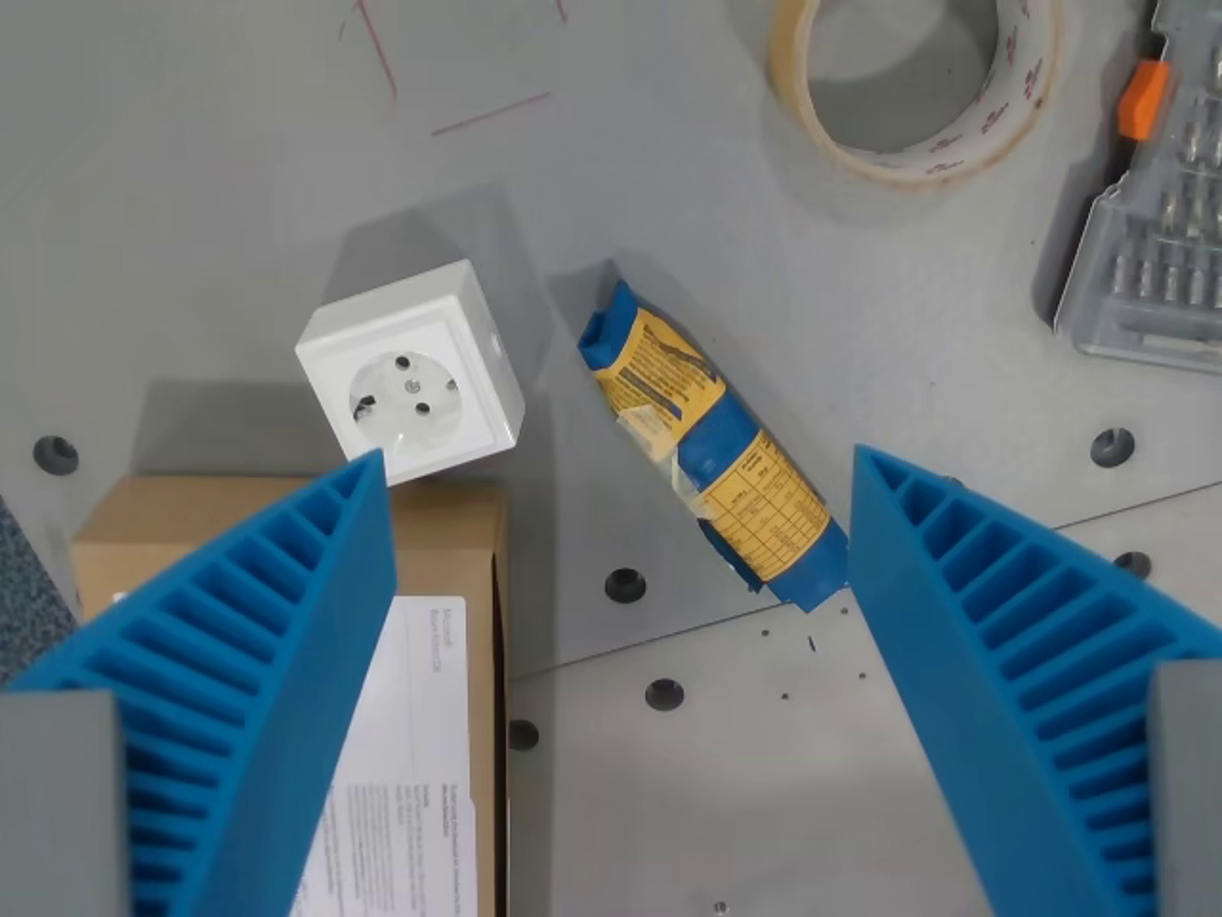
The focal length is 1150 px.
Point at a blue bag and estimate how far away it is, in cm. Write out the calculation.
Position in the image: (711, 447)
Edge pixels: (603, 309), (826, 598)
Span in the image = √((826 - 603)² + (598 - 309)²) = 365 px
Physical span ≈ 14.9 cm
Depth = focal length · physical span / span in the image = 1150 · 14.9 / 365 = 46.9 cm
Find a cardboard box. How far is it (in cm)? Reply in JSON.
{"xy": [172, 511], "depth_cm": 44.6}
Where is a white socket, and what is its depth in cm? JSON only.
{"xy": [411, 379], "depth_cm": 42.3}
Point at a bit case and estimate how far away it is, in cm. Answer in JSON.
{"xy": [1156, 209], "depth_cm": 41.8}
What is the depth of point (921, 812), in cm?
55.7
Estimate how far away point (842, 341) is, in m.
0.455
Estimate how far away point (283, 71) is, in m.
0.406
